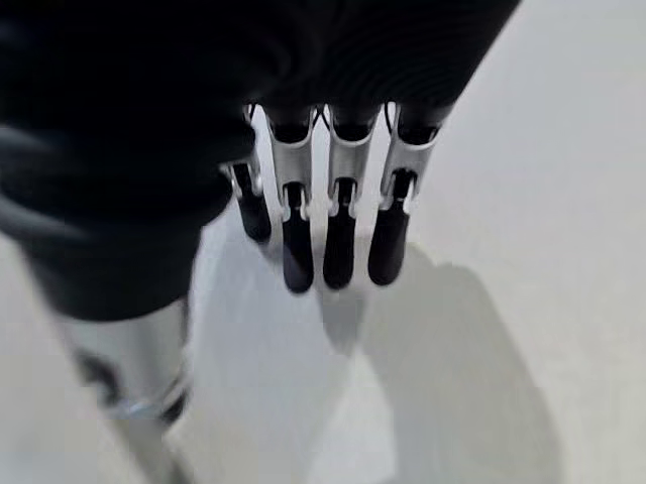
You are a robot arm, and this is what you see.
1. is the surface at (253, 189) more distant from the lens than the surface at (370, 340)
no
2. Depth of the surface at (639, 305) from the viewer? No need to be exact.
It's 22 cm away.
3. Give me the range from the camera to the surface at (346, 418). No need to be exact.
The surface at (346, 418) sits about 21 cm away.
